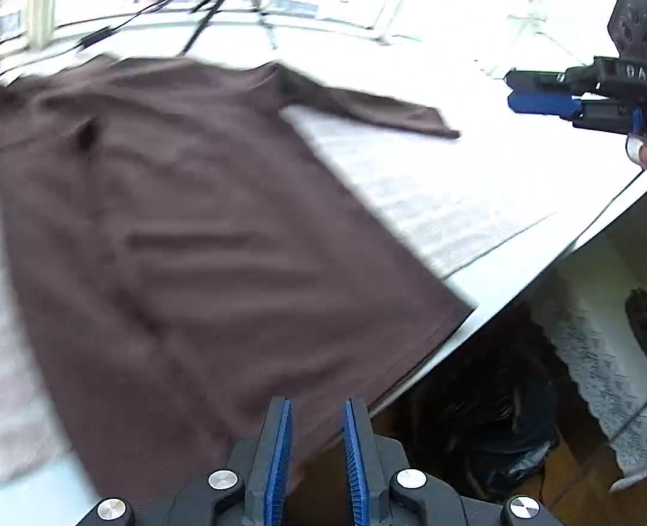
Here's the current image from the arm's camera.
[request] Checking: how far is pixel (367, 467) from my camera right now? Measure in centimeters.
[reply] 7.9 centimeters
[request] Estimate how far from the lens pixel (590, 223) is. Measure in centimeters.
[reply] 65.0 centimeters
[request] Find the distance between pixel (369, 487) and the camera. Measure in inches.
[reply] 2.8 inches
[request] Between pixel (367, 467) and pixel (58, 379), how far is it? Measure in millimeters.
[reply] 224 millimeters
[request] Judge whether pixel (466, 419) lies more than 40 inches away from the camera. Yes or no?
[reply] no
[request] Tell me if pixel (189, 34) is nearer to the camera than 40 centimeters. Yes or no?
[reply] no
